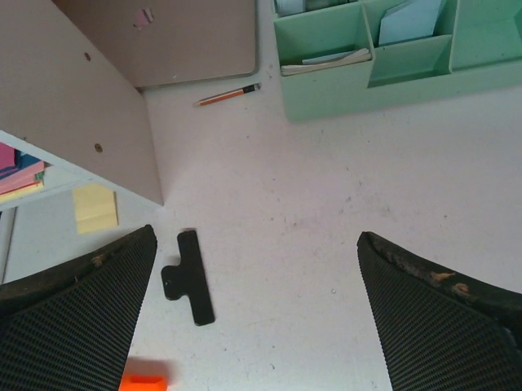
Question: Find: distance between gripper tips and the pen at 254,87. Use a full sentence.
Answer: The Euclidean distance from the gripper fingertips to the pen at 254,87 is 283 millimetres.

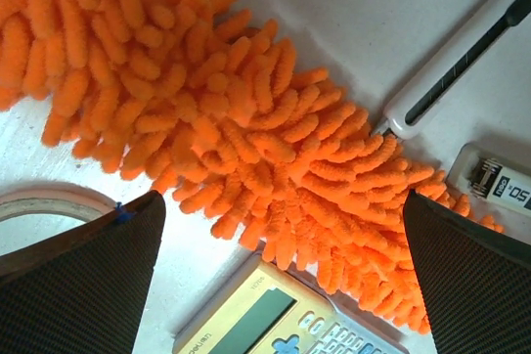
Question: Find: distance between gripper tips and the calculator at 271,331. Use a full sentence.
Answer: The Euclidean distance from the gripper fingertips to the calculator at 271,331 is 123 millimetres.

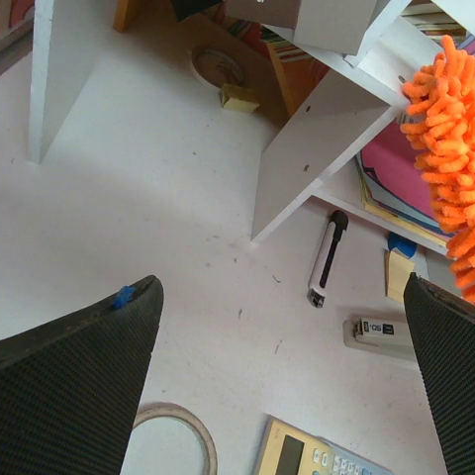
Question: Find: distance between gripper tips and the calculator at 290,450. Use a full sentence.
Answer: The Euclidean distance from the gripper fingertips to the calculator at 290,450 is 281 millimetres.

